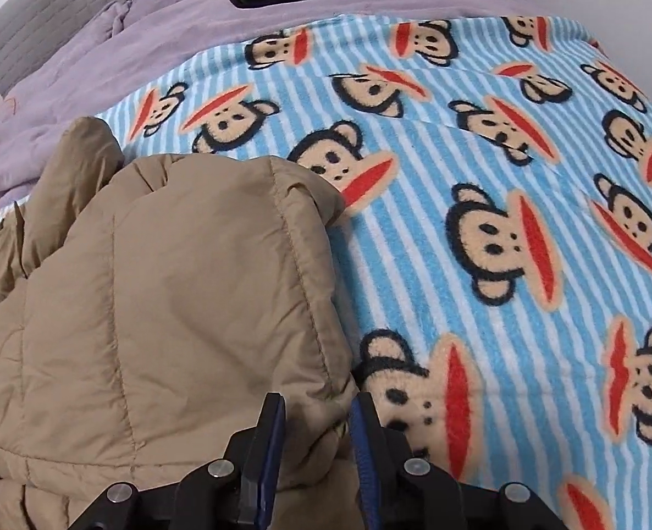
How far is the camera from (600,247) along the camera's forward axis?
16.5 cm

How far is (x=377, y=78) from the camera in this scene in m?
0.265

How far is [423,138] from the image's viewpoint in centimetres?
22.4

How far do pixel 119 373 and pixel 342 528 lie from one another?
120 mm

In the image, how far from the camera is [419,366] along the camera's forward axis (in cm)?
15.3

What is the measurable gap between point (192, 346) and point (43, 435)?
11.5 centimetres

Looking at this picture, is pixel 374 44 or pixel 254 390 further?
pixel 374 44

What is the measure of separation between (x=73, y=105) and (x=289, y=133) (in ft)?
1.555

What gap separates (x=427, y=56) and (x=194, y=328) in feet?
1.046

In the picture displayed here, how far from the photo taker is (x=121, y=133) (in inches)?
12.38

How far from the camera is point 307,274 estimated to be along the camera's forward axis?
0.145 metres

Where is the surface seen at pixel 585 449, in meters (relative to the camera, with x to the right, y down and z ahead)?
(0.138, 0.088, 0.117)

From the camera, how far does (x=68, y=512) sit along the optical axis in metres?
0.116

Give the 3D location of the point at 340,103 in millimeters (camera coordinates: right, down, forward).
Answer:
(12, -132, 252)

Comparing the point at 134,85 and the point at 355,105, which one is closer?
the point at 355,105

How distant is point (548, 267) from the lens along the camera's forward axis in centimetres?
16.6

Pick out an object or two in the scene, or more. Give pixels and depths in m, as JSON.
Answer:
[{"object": "monkey-print blanket", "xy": [545, 230], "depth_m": 0.177}]

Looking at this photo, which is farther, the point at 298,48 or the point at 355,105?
the point at 298,48
